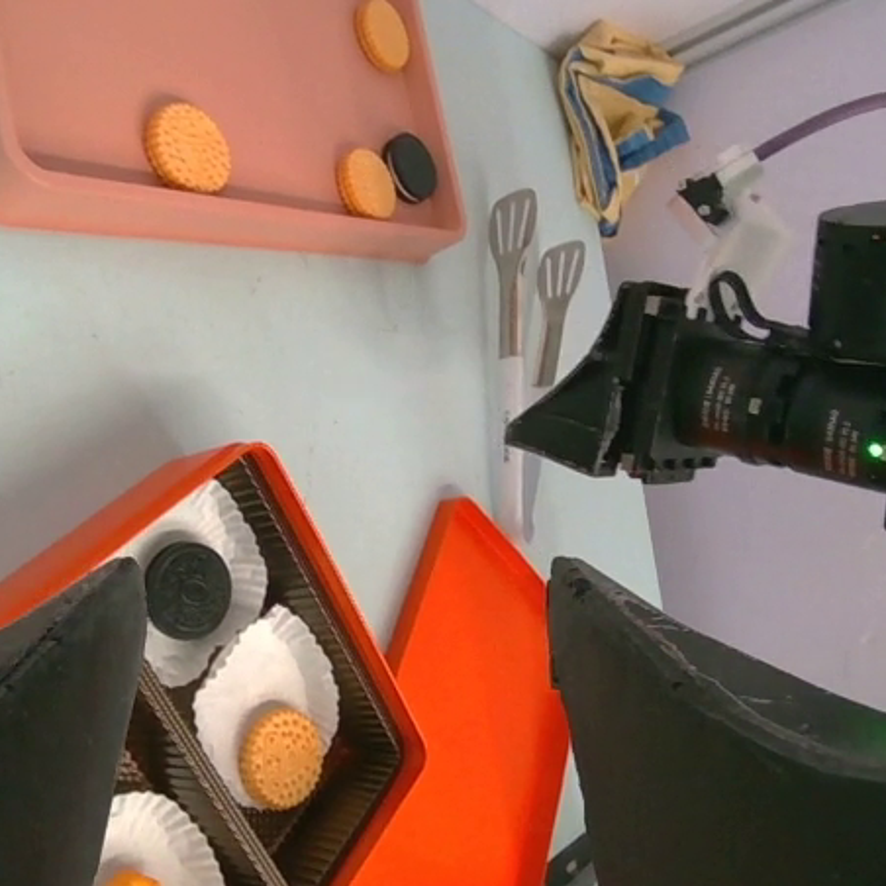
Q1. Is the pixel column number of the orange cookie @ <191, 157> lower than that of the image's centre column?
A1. yes

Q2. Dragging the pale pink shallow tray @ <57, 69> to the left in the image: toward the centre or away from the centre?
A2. away from the centre

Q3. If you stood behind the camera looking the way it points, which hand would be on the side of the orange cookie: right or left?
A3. left

